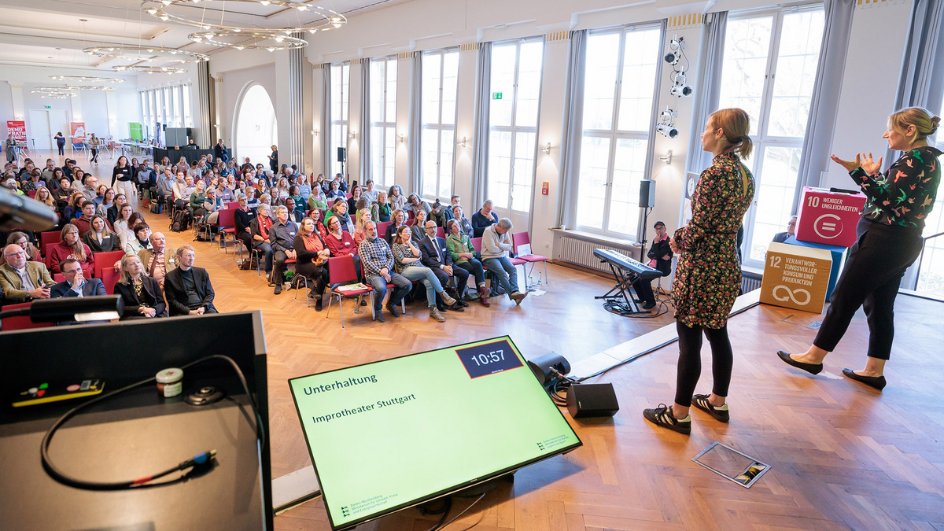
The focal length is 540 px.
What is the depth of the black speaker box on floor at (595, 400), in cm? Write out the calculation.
Edges: (566, 402), (617, 399)
Real span ≈ 28.9 cm
Span in the image = √((617 - 566)² + (402 - 399)²) = 51 px
Distance = focal length · real span / span in the image = 540 · 28.9 / 51 = 306.0 cm
